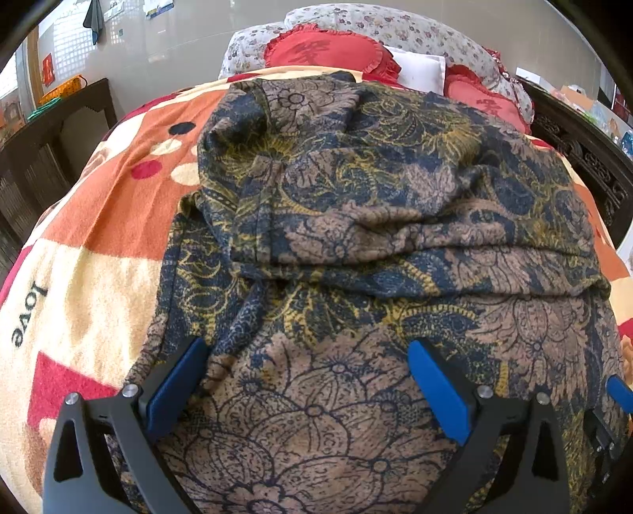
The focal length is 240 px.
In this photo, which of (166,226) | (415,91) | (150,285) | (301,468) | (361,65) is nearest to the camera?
(301,468)

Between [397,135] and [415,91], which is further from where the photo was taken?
[415,91]

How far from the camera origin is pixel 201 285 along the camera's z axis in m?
0.115

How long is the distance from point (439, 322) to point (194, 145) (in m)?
0.241

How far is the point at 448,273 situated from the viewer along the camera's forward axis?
0.114 m

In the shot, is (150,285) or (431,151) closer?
(150,285)

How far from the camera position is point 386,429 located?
0.254ft

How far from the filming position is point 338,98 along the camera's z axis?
0.648ft

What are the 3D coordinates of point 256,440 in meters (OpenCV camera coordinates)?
(-0.019, 0.064, 0.074)

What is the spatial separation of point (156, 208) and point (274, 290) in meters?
0.115

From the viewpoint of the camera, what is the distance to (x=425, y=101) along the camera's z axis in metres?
0.214

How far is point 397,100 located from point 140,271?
0.287 meters

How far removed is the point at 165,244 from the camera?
0.436ft

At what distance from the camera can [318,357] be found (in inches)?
3.71

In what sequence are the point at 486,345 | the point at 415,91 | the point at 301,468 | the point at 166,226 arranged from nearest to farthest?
1. the point at 301,468
2. the point at 486,345
3. the point at 166,226
4. the point at 415,91

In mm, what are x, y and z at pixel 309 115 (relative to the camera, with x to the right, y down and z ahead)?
(3, -143, 191)

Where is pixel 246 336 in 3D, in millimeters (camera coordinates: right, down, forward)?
(-25, 27, 96)

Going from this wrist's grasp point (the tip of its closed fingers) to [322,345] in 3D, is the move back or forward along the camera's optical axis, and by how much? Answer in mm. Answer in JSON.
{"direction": "back", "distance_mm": 33}

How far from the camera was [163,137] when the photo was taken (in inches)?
7.75

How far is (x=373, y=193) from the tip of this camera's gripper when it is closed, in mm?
97

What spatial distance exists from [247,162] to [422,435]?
0.648 ft

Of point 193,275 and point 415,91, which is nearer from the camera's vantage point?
point 193,275

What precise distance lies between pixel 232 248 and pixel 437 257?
0.353 feet

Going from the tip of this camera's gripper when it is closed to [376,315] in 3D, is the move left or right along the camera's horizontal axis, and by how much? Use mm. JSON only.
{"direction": "right", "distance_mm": 32}

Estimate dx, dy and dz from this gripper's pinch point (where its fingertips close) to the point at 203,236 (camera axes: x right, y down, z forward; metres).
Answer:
(-0.061, -0.055, 0.004)

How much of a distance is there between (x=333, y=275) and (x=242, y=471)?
94 millimetres

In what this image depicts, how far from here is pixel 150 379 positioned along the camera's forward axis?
6.9cm
